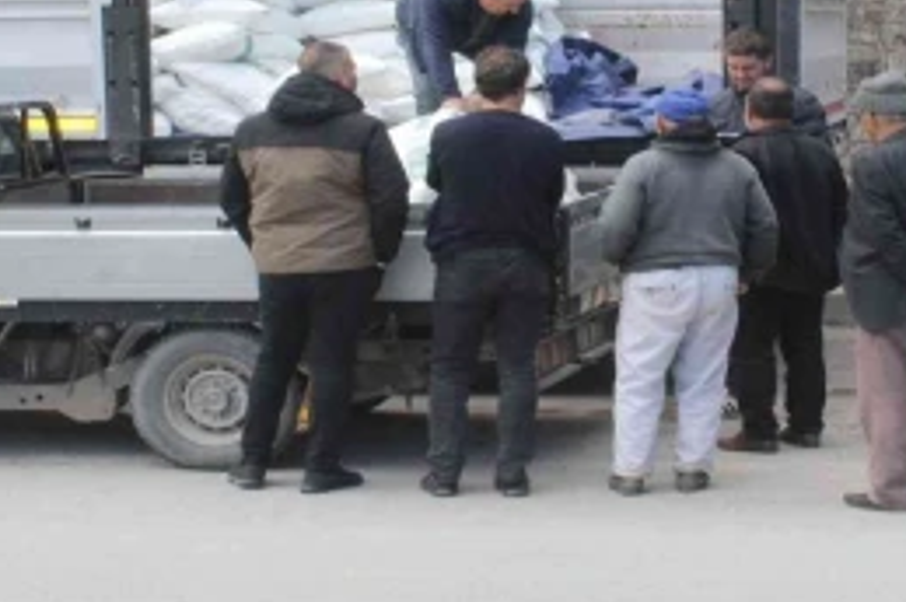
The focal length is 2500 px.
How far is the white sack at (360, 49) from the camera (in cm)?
1319.1
